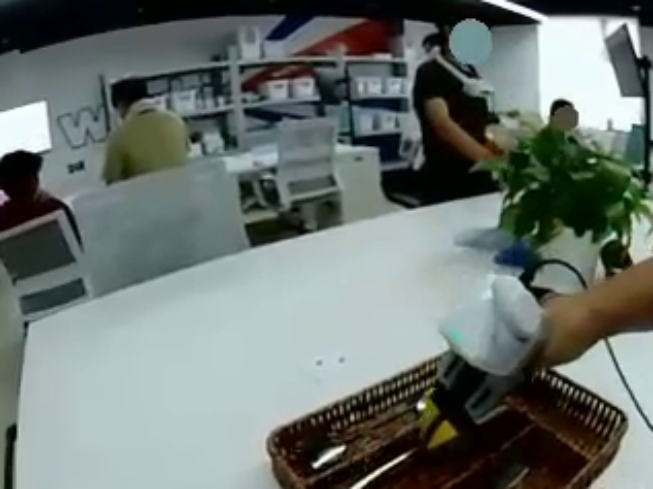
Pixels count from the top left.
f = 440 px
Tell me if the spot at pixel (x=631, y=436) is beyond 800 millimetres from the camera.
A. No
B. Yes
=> A. No
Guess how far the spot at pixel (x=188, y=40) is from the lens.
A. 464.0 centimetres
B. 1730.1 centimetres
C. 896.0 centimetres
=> A. 464.0 centimetres
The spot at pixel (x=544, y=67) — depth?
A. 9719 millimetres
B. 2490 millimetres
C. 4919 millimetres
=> C. 4919 millimetres
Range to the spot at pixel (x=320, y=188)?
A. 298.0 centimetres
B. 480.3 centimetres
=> A. 298.0 centimetres
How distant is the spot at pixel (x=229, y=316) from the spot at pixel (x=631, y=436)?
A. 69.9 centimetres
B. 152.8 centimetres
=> A. 69.9 centimetres
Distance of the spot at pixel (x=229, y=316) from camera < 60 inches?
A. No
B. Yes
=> B. Yes
